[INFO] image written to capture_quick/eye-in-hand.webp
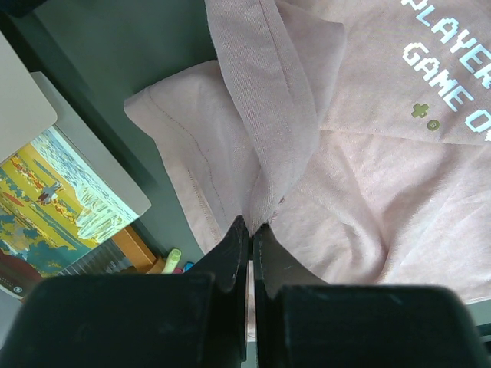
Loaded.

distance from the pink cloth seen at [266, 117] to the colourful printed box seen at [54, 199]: 19.9 cm
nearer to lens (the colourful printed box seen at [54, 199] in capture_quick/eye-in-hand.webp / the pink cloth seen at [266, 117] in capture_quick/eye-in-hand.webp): The pink cloth
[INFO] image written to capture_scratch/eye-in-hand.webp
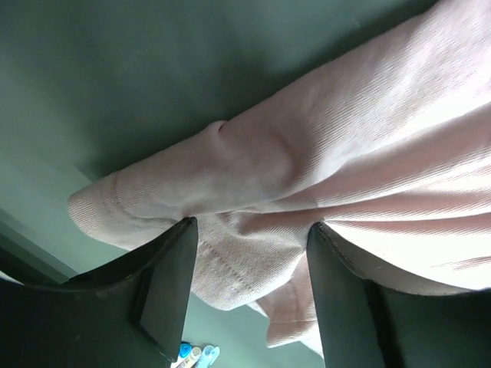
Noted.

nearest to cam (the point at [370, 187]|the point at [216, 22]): The point at [216, 22]
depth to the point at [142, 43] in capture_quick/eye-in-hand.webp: 22.2 cm
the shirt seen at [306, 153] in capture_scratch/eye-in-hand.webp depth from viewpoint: 10.9 cm
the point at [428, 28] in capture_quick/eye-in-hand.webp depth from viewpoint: 18.8 cm
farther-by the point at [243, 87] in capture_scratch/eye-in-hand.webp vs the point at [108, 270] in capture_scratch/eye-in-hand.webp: 2.5 cm
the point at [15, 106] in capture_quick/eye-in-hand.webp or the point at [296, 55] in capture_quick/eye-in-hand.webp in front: The point at [296, 55] in capture_quick/eye-in-hand.webp
